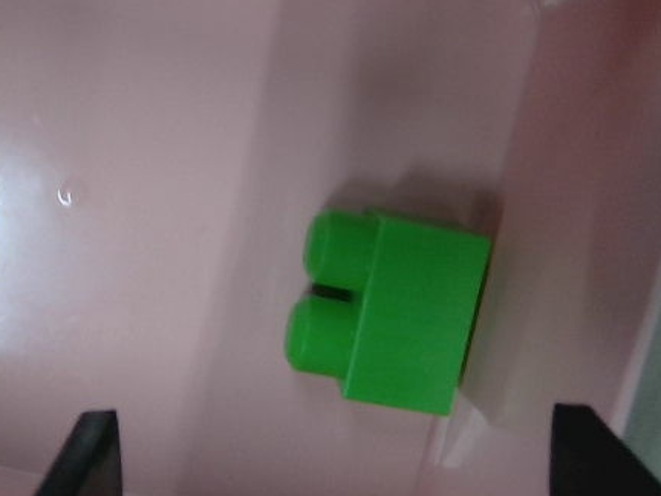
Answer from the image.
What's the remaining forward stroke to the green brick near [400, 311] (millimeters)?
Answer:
79 millimeters ahead.
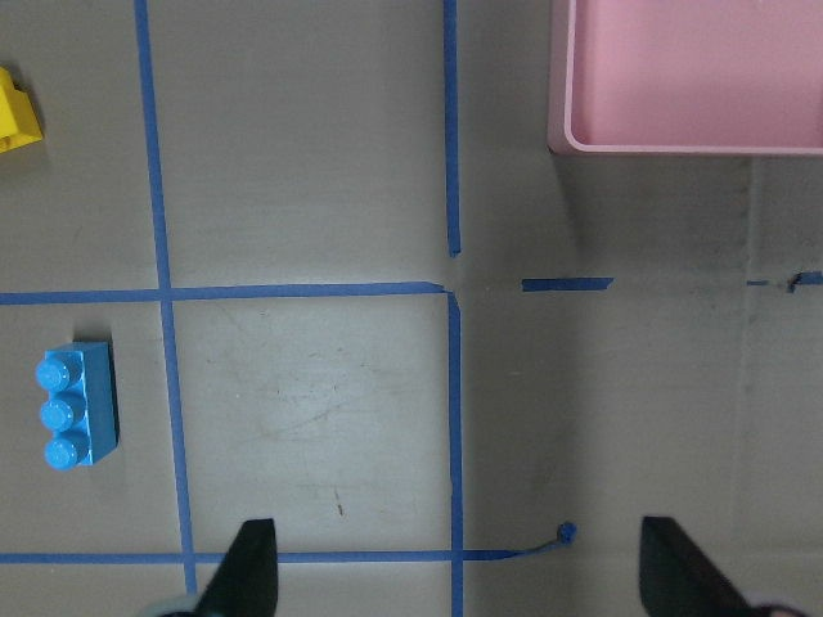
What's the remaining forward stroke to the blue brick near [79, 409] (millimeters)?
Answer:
315 millimeters ahead.
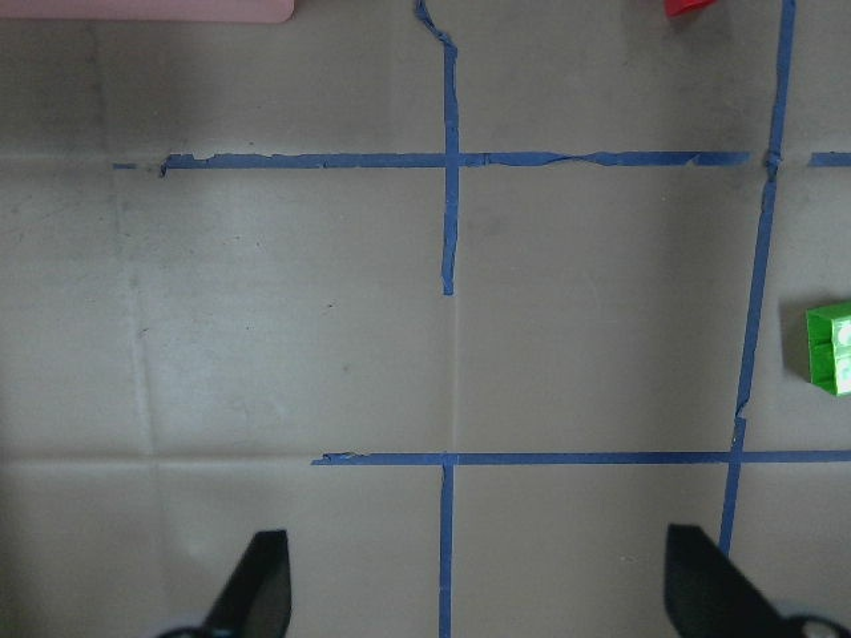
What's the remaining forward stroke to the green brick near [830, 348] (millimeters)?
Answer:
303 millimeters ahead.
